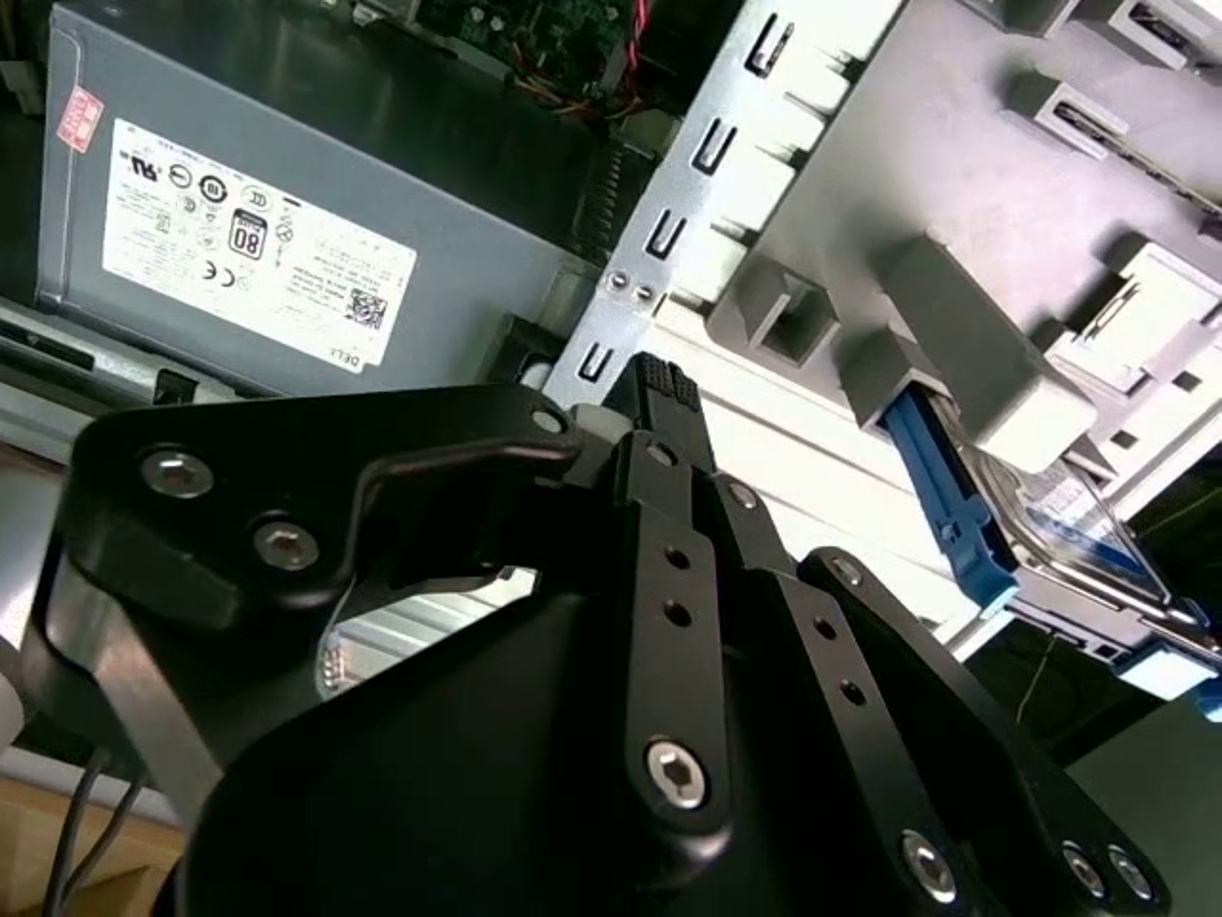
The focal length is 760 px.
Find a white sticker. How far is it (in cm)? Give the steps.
Location: (201, 234)
Endpoints: (109, 192), (394, 318)
Size in the image = sqrt((394 - 109)^2 + (318 - 192)^2) = 312 px
Actual size: about 7.7 cm
Distance from the camera = focal length * actual size / size in the image = 760 * 7.7 / 312 = 18.8 cm
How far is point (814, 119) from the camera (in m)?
0.318
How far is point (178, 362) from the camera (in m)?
0.217
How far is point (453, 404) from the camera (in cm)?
10.7
